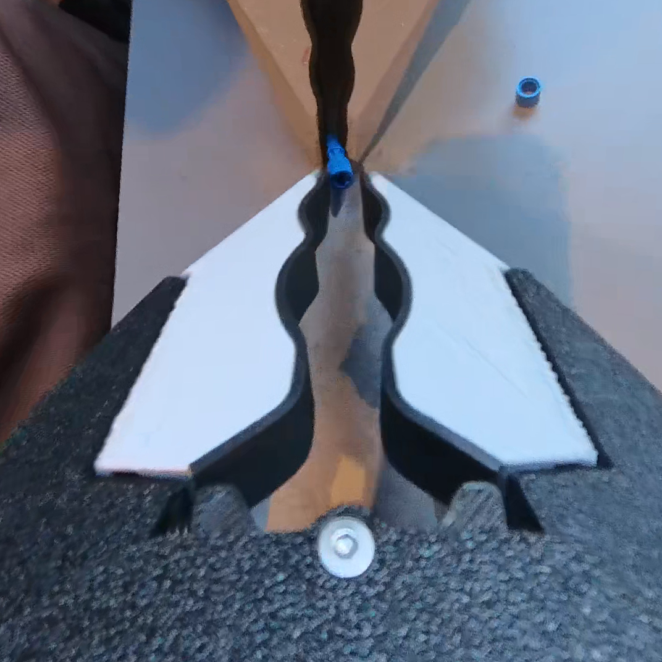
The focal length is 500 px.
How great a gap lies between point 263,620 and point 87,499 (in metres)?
0.03

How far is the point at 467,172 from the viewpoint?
0.15 meters

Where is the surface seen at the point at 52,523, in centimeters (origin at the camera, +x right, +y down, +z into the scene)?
(-3.1, 2.1, 6.4)

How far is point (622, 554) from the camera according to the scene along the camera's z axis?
60 millimetres

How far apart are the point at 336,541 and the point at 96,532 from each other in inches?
1.08

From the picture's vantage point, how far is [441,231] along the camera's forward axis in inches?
4.16

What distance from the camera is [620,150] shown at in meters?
0.14

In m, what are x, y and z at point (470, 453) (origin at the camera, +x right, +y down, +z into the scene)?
(0.019, 0.015, 0.069)

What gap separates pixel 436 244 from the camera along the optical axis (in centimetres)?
10.2

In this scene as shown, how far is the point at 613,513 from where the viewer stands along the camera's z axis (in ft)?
0.21

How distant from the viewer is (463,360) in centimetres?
8.0

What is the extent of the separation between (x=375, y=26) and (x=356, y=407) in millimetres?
114

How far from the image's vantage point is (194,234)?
0.19 metres

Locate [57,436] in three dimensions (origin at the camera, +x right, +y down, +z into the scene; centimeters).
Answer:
(-3.6, 1.3, 7.2)

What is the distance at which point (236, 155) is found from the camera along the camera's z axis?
0.598 feet
